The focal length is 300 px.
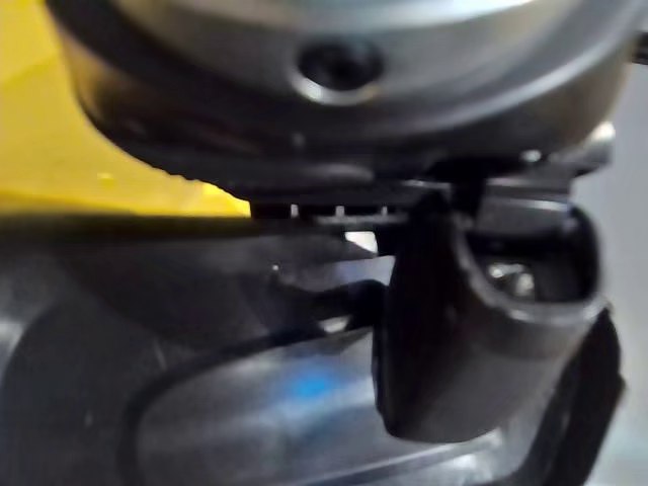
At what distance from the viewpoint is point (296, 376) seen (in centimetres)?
10.8

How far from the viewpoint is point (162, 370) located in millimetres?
99

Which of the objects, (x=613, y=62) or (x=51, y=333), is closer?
(x=613, y=62)

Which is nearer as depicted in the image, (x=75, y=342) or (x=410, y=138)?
(x=410, y=138)

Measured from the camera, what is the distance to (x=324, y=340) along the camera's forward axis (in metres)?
0.109

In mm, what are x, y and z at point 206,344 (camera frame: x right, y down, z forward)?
(-44, 28, 102)

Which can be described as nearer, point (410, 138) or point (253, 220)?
point (410, 138)

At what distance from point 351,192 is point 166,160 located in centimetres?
3.7

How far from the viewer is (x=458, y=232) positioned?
5.5 centimetres

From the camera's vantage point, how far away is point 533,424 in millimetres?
143

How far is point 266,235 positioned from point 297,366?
0.047m

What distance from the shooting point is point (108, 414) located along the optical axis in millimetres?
94

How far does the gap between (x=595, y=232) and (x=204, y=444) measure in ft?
0.390

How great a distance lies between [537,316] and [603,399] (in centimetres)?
15.7

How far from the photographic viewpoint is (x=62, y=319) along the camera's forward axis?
9.5 cm

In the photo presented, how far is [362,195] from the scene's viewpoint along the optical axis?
0.068 meters

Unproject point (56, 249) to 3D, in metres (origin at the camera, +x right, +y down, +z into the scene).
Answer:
(-0.089, -0.004, 0.096)

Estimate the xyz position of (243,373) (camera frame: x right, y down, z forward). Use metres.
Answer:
(-0.032, 0.038, 0.103)

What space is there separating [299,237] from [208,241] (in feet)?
0.100

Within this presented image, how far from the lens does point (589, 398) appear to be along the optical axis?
15.1 cm

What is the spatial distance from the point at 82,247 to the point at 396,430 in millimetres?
110
